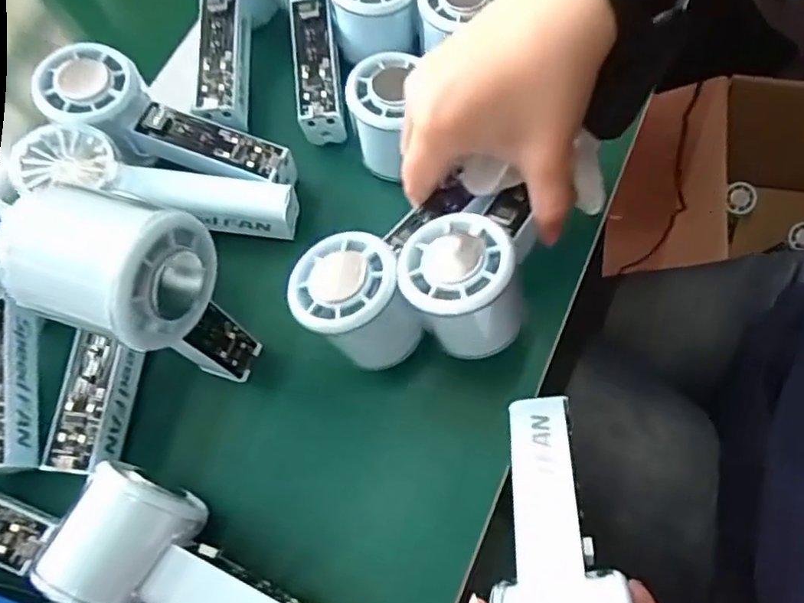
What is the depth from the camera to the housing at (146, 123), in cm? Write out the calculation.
Opposite edges: (35, 69), (296, 178)
True size across the view ≈ 17.9 cm
Size in the image = √((296 - 35)² + (178 - 69)²) = 283 px
Focal length ≈ 610 px
Depth = focal length × true size / size in the image = 610 × 17.9 / 283 = 38.6 cm
